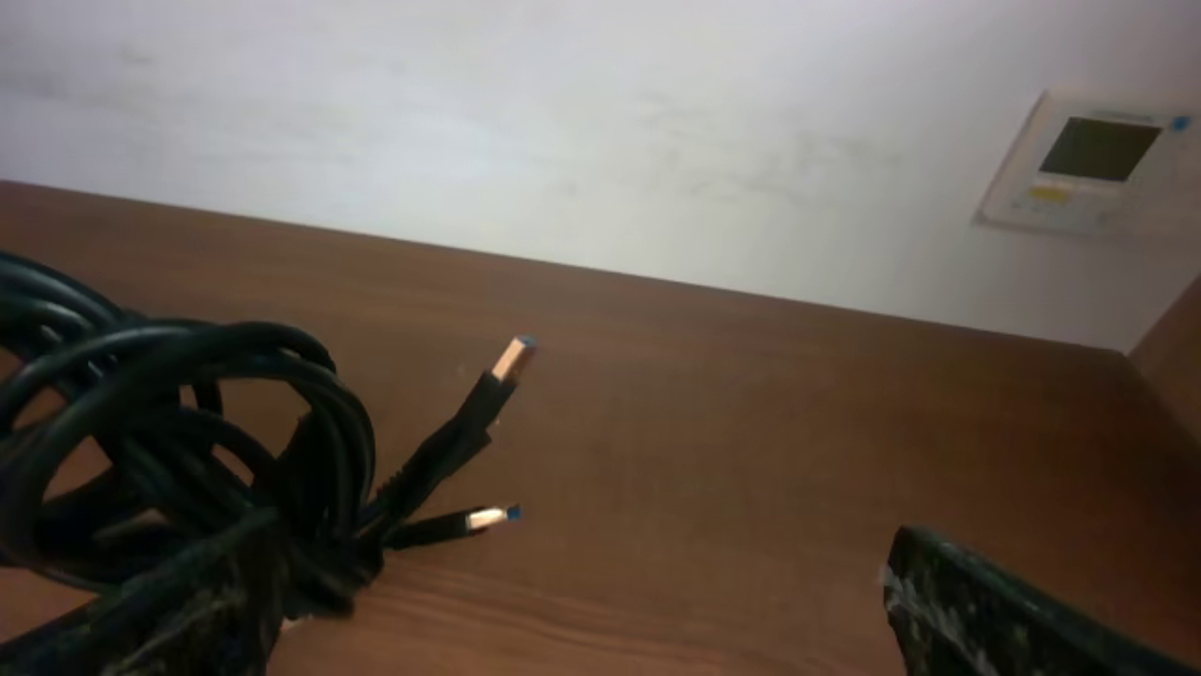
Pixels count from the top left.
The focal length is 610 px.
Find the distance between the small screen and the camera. 55.2 cm
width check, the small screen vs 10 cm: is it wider no
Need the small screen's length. 8.0 cm
